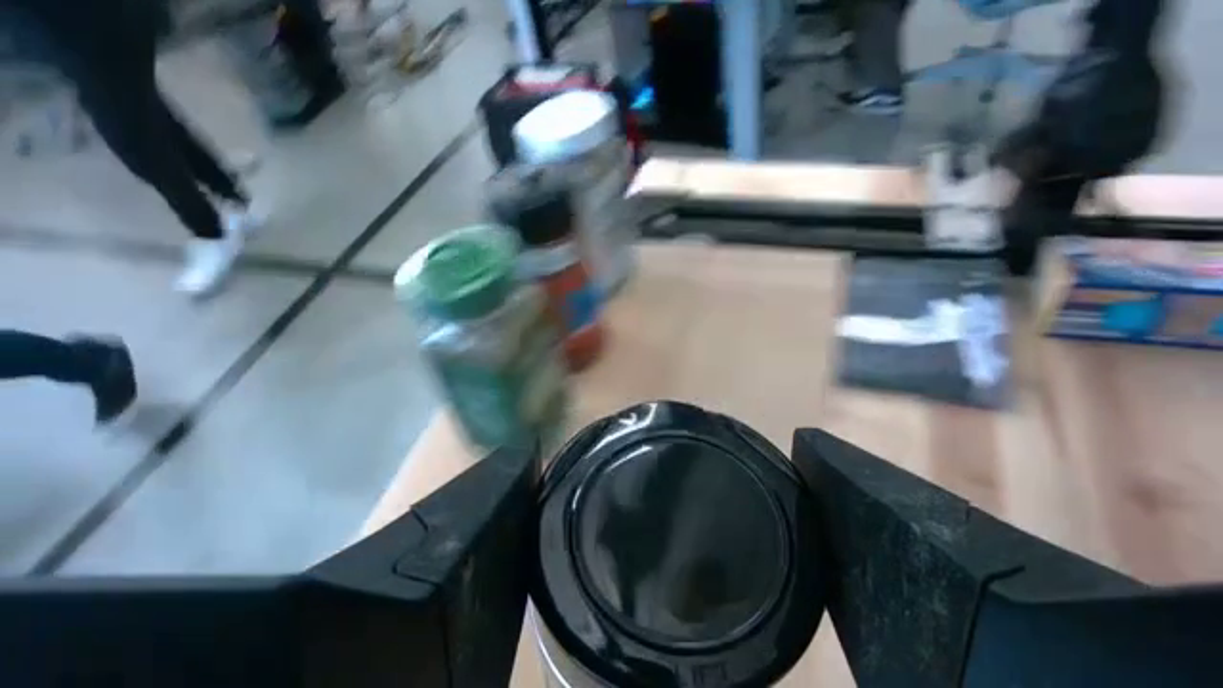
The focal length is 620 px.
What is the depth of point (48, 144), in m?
3.43
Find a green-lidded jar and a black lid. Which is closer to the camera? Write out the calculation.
Green-lidded jar: at (486, 331), depth: about 24.2 cm
Black lid: at (528, 192), depth: about 27.5 cm
Comparison: 24.2 < 27.5
Closer: green-lidded jar
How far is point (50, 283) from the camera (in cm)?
234.6
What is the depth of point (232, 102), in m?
3.48
